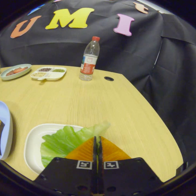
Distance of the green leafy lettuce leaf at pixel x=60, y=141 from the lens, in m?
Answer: The depth is 0.133 m.
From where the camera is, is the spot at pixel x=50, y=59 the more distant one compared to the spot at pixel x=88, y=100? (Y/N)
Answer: Y.
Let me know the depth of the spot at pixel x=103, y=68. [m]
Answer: Roughly 0.736 m from the viewpoint.
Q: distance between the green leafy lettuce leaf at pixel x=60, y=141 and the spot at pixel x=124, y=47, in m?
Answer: About 0.822 m apart.
